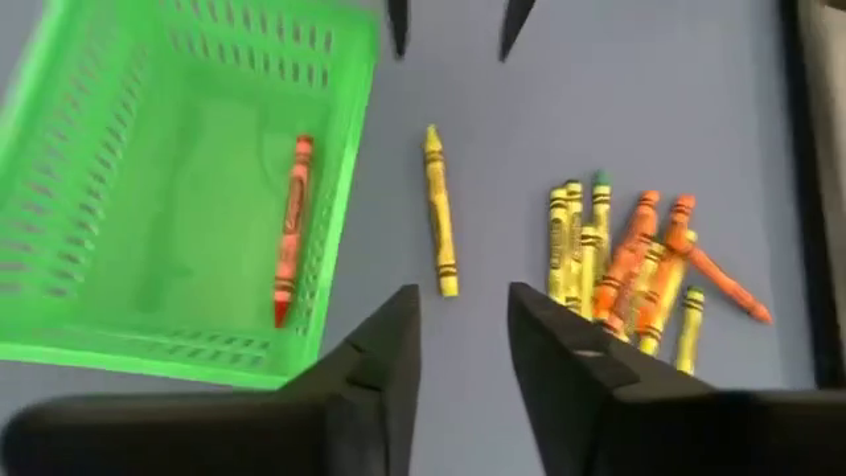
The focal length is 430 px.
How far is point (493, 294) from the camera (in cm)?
22.7
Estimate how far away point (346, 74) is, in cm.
19.8
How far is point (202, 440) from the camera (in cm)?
3.5
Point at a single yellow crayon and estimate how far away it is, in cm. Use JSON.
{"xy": [439, 210], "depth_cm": 22.2}
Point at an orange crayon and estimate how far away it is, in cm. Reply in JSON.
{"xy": [292, 228], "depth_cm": 19.9}
